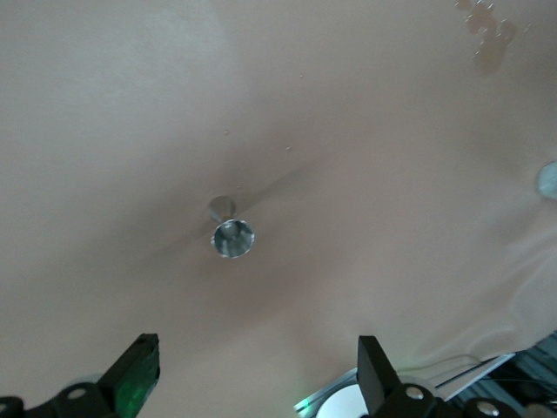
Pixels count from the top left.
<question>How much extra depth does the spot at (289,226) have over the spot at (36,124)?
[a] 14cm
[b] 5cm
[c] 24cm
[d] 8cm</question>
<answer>[a]</answer>
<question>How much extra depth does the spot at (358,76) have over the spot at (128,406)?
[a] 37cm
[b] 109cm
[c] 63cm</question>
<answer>[a]</answer>
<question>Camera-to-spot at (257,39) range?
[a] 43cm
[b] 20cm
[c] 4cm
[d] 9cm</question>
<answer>[a]</answer>
